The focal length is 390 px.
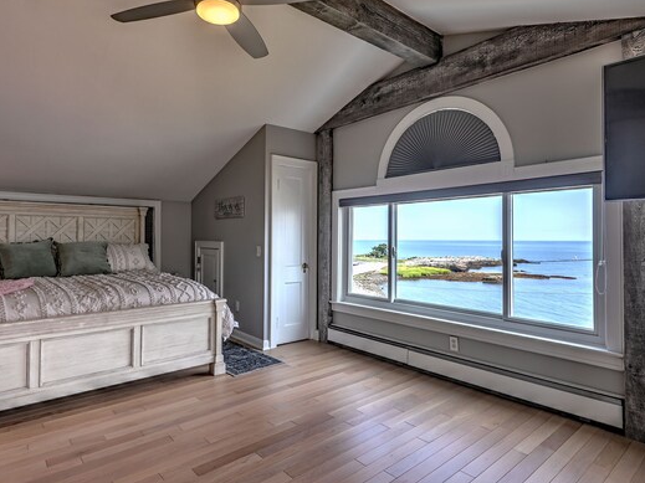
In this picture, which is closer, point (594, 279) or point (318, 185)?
point (594, 279)

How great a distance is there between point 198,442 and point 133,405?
800 mm

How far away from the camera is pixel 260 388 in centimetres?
316

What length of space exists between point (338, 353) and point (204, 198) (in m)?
2.81

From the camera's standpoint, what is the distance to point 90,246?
4.17 m

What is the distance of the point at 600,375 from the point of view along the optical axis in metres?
2.71

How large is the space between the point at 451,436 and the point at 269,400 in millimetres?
1273

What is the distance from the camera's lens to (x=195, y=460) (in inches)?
83.6

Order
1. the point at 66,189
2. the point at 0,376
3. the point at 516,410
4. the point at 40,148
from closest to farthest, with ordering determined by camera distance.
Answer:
the point at 0,376
the point at 516,410
the point at 40,148
the point at 66,189

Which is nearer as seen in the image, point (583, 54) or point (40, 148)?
point (583, 54)

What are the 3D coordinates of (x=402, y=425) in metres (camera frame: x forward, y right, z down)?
(2.63, 0.52, 1.21)

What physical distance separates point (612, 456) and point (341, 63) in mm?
3516

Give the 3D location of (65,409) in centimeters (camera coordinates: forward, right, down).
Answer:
(267, -184, 120)

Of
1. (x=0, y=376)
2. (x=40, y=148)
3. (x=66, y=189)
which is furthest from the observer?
(x=66, y=189)

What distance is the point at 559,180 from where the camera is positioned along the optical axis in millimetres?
2869

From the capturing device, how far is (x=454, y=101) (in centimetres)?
347

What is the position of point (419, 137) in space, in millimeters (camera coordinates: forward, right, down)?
(3768, 900, -981)

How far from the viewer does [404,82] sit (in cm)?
378

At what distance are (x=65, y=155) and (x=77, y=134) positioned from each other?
16.0 inches

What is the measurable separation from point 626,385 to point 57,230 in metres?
5.54

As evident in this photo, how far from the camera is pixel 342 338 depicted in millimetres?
4365

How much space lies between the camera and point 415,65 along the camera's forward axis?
12.1ft

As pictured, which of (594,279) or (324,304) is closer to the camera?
(594,279)
